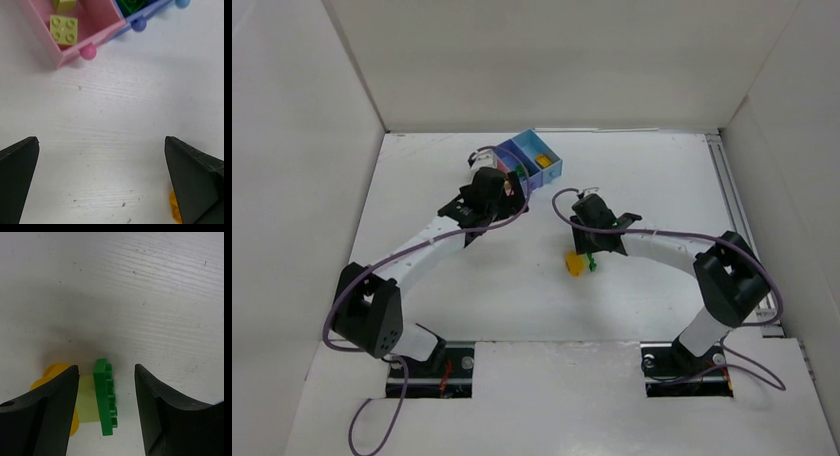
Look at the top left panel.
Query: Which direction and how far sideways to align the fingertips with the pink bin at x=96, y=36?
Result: left: 0.2 inches
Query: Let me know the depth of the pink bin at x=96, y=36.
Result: 8.0 inches
